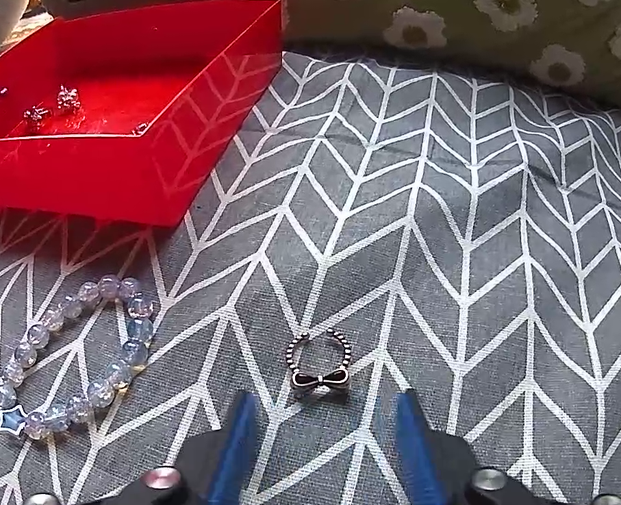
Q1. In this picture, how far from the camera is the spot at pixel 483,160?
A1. It's about 21.0 centimetres away.

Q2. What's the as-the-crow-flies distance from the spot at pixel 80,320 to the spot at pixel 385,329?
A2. I get 12.2 centimetres.

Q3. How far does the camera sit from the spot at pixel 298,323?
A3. It's 14.9 centimetres away.

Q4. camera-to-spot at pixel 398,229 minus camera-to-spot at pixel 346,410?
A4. Around 4.3 centimetres deeper.

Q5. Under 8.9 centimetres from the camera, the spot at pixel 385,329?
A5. Nope

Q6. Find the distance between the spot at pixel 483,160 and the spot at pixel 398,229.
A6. That's roughly 7.9 centimetres.

